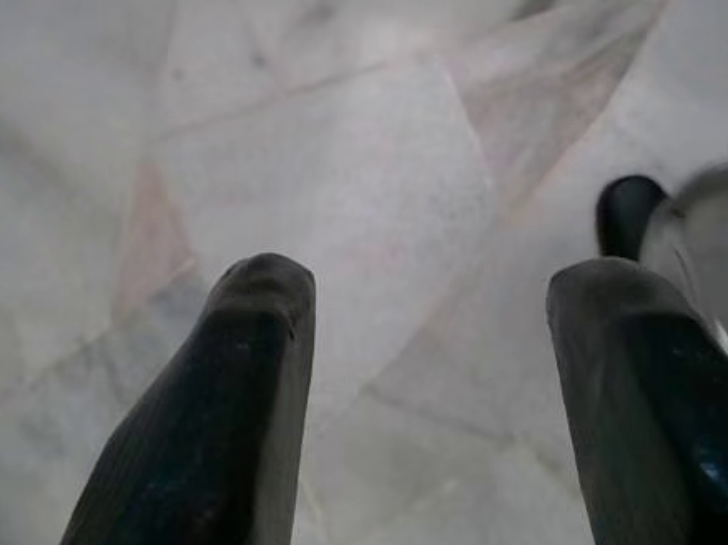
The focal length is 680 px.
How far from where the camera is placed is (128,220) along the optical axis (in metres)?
0.664

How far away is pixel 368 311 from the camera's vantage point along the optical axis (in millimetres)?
641

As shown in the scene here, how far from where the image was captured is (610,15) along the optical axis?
59.0cm

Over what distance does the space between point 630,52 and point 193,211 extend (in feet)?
1.423

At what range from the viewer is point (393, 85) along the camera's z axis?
618mm

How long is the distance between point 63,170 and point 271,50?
0.781 feet

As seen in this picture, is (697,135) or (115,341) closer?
(697,135)

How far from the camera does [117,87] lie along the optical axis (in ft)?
2.136

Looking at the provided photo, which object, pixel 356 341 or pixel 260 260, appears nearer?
pixel 260 260

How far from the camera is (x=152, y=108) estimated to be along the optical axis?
64.9 cm

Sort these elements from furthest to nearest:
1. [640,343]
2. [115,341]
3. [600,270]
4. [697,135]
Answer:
1. [115,341]
2. [697,135]
3. [600,270]
4. [640,343]

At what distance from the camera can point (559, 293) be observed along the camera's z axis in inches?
3.86

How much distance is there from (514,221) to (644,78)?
17.3 centimetres

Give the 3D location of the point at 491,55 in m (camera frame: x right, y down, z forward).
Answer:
(0.116, -0.199, 0.605)

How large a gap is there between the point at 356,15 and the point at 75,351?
0.431 metres

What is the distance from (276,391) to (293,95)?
595mm

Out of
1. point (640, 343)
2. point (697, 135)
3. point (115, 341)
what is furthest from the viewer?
point (115, 341)

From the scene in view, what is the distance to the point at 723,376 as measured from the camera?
0.209 feet

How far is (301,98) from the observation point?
2.068ft

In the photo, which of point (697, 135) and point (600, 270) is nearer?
point (600, 270)

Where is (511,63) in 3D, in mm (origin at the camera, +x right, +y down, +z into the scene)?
(134, -191, 604)

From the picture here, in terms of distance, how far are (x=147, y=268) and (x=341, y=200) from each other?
20.4 cm

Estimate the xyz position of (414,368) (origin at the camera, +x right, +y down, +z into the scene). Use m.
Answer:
(0.048, 0.089, 0.639)
